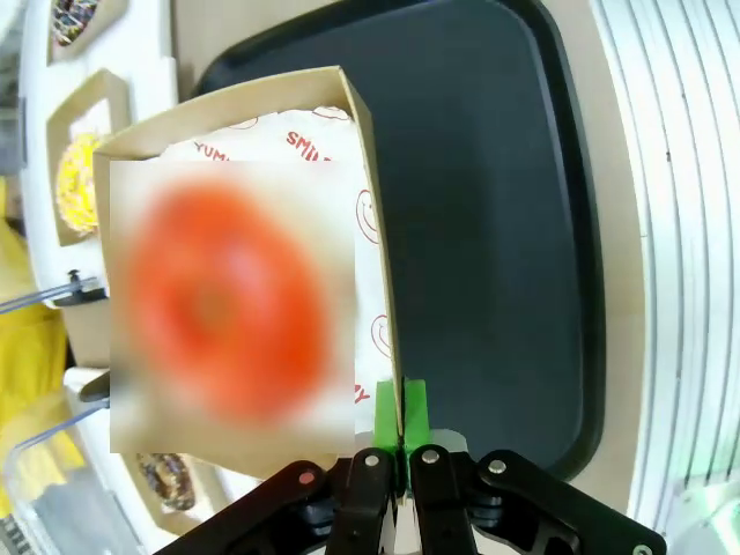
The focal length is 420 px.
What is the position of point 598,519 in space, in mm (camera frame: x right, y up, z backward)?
(49, -51, -71)

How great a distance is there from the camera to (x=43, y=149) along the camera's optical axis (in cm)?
38.5

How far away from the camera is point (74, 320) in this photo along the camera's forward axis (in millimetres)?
412

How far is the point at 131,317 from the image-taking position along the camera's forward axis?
14.7cm

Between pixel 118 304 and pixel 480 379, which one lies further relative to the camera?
pixel 480 379

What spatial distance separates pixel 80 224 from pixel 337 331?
33.3 centimetres

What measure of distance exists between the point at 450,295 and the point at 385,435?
154mm

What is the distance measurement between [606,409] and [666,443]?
8.53 inches

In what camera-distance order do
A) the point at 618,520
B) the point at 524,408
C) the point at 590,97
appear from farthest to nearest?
the point at 524,408, the point at 590,97, the point at 618,520

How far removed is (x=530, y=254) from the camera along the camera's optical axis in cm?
23.5

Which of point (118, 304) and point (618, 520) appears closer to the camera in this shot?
point (618, 520)

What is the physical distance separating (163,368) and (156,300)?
0.087 ft

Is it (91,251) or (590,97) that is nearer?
(590,97)

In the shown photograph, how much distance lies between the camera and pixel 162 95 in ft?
0.91

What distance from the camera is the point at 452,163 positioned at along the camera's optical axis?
240 mm

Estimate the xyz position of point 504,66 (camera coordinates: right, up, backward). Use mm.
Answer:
(80, 129, -217)

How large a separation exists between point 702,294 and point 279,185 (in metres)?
0.39

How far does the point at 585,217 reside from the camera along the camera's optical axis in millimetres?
213

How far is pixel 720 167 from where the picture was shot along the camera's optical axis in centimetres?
28.3

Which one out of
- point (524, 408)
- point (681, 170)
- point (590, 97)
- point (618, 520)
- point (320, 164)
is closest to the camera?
point (618, 520)

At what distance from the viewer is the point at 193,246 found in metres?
0.14

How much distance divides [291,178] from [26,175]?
48.9 cm

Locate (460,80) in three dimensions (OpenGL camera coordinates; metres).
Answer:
(0.055, 0.122, -0.228)
